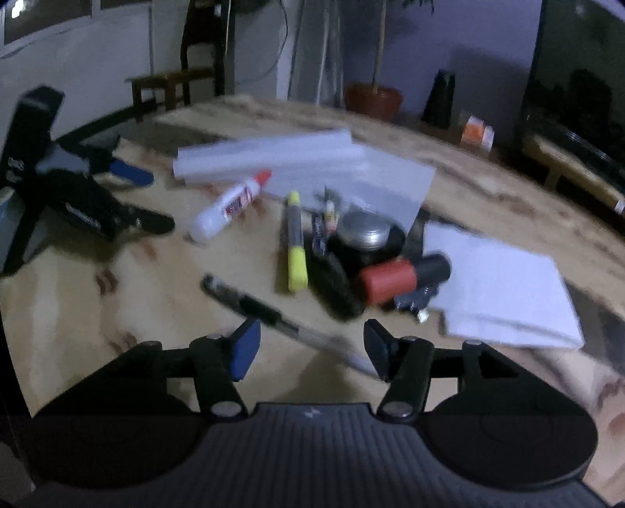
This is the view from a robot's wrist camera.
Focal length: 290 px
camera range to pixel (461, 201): 33.8 centimeters
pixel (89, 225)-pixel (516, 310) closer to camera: Pixel (89, 225)
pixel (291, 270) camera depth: 19.6 centimeters
